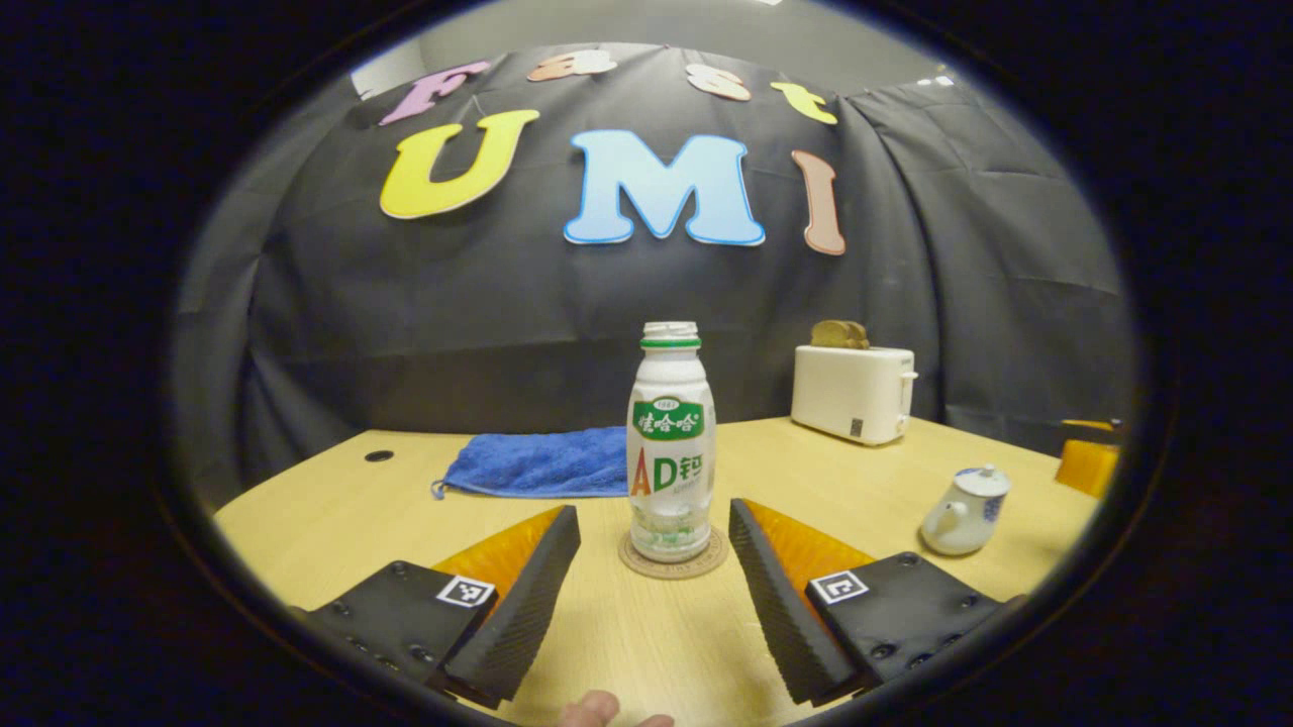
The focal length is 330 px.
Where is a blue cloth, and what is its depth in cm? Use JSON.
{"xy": [509, 465], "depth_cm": 33.7}
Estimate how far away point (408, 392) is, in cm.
50.4
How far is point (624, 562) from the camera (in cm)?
21.8
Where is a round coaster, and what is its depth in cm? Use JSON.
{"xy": [711, 556], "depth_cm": 21.7}
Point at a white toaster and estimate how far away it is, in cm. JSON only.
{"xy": [851, 402], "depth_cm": 45.6}
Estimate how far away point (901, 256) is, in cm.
62.1
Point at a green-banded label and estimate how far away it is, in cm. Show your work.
Position in the image: (667, 417)
Edges: (632, 418), (703, 418)
Apparent size = 703 - 632 = 71 px
True size ≈ 4.3 cm
Depth = focal length * true size / apparent size = 330 * 4.3 / 71 = 20.0 cm
